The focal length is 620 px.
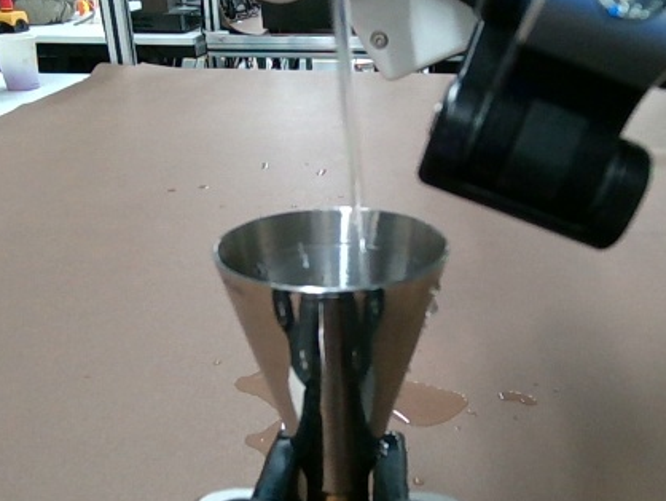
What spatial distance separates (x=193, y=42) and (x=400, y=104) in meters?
1.013

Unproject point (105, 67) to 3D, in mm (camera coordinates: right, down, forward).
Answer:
(-442, -357, 1240)

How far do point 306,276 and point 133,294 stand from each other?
1.072 feet

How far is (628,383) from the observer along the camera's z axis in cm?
33.6

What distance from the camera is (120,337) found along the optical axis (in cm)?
39.0

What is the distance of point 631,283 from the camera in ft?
1.450

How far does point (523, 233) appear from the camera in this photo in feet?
1.712

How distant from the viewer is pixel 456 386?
339 millimetres

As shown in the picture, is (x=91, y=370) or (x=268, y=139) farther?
(x=268, y=139)

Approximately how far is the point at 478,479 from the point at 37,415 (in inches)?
8.86

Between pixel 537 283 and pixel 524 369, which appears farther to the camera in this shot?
pixel 537 283

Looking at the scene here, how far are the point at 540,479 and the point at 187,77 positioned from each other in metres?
1.062

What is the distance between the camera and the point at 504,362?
35.8cm

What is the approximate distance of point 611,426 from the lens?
0.306 metres

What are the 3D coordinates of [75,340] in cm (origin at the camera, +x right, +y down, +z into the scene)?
(-15.7, 5.5, 38.8)

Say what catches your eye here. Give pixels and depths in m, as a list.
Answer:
- jigger (332, 265): 0.145 m

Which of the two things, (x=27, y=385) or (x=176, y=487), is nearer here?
(x=176, y=487)

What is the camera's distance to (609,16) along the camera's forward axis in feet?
0.358
